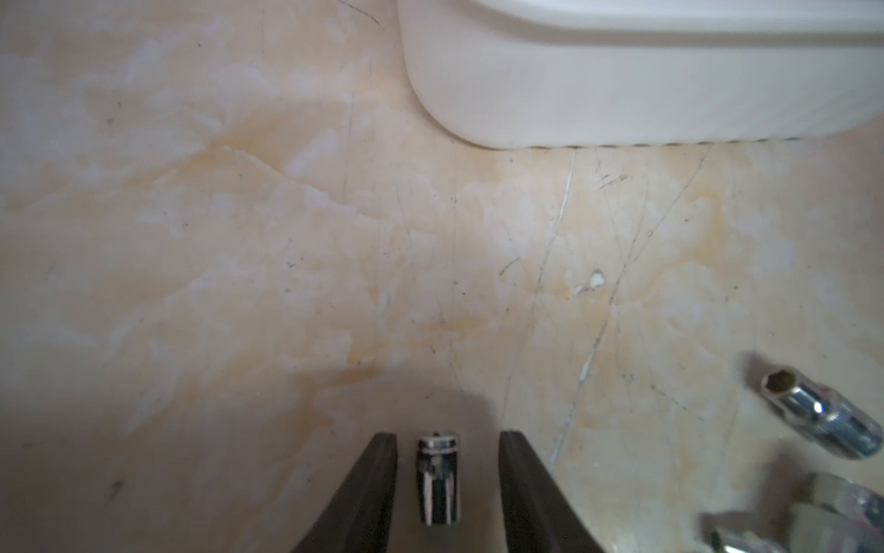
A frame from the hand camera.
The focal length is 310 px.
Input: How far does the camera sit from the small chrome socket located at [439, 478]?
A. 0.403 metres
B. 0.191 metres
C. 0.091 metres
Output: C.
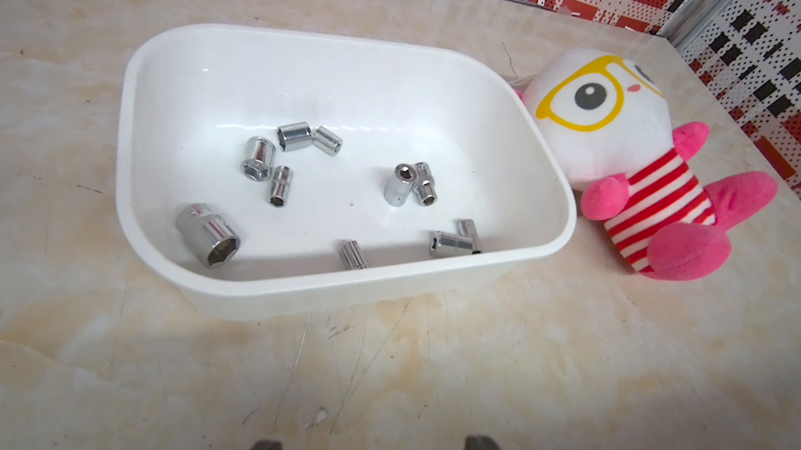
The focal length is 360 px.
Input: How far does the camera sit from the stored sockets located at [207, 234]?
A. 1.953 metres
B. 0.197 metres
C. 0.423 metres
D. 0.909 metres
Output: B.
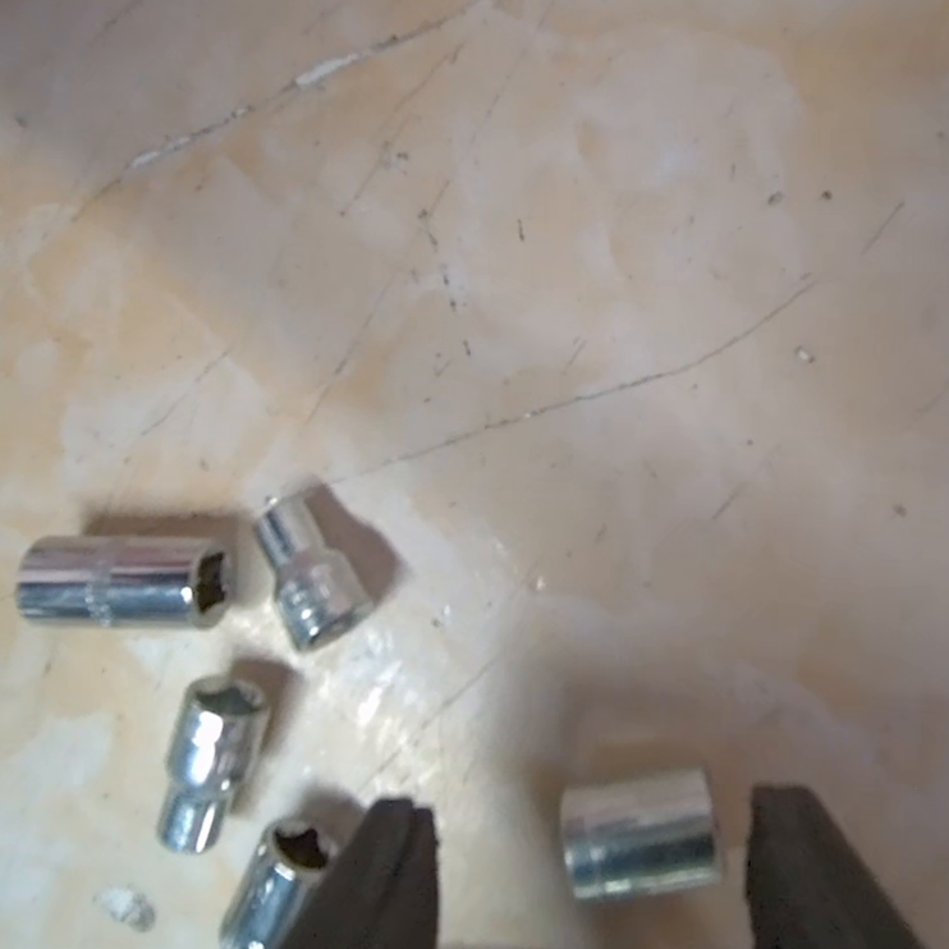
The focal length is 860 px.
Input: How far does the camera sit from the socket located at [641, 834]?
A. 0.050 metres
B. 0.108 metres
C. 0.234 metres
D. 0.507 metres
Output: B.
